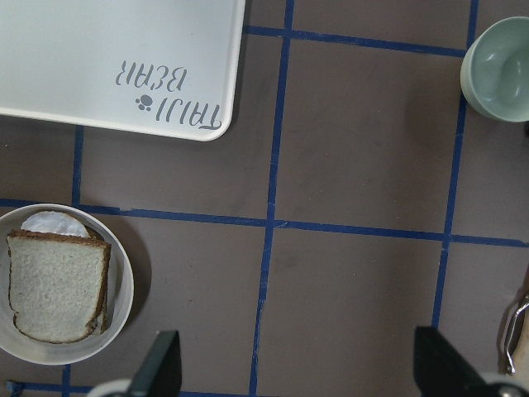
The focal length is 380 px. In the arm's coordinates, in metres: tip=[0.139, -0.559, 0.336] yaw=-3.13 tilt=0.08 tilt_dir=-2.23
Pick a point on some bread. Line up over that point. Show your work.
Bread: pixel (56, 285)
Spot straight below the gripper: (263, 236)
Gap right in the image ≈ -0.250 m
Gap up in the image ≈ -0.051 m
Image right, in the arm's axes = (cos(yaw), sin(yaw)) = (cos(-3.13), sin(-3.13)) = (-1.000, -0.012)
Image up, in the arm's axes = (-sin(yaw), cos(yaw)) = (0.012, -1.000)
Move = gap right × image right + gap up × image up = -0.250 × (-1.000, -0.012) + (-0.051) × (0.012, -1.000) = (0.249, 0.054) m
Goal = tip + move = (0.139, -0.559) + (0.249, 0.054) = (0.388, -0.505) m
Distance to move = √(0.249² + 0.054²) = 0.255 m
Lined up before the move (within 0.02 m)? 0.255 ≥ 0.02, so no
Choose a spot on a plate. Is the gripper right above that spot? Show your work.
Plate: pixel (125, 290)
Spot straight below the gripper: (263, 236)
Gap right in the image ≈ -0.179 m
Gap up in the image ≈ -0.067 m
Image right, in the arm's axes = (cos(yaw), sin(yaw)) = (cos(-3.13), sin(-3.13)) = (-1.000, -0.012)
Image up, in the arm's axes = (-sin(yaw), cos(yaw)) = (0.012, -1.000)
Move = gap right × image right + gap up × image up = -0.179 × (-1.000, -0.012) + (-0.067) × (0.012, -1.000) = (0.178, 0.069) m
Goal = tip + move = (0.139, -0.559) + (0.178, 0.069) = (0.317, -0.490) m
Distance to move = √(0.178² + 0.069²) = 0.191 m
Lined up (within 0.02 m)? 0.191 ≥ 0.02, so no
